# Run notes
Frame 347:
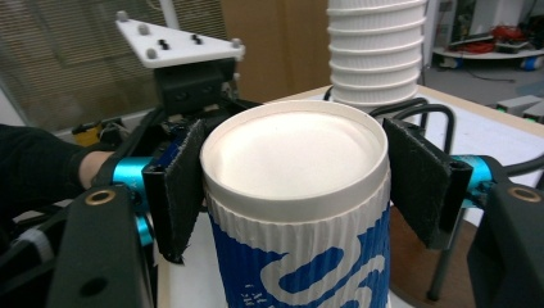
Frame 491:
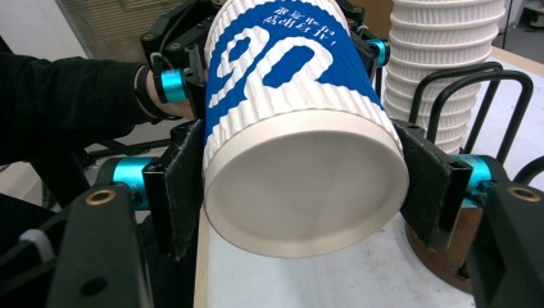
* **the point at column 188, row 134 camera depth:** 3.6 inches
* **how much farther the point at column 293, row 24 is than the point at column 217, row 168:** 0.8 inches
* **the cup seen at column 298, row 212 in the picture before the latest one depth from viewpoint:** 2.9 inches
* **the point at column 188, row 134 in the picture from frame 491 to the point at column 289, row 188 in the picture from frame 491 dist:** 1.5 inches
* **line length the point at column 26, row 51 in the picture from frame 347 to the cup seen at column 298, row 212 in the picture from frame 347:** 109.6 inches
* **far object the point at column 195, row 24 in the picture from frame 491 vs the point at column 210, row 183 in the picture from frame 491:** the point at column 195, row 24 in the picture from frame 491
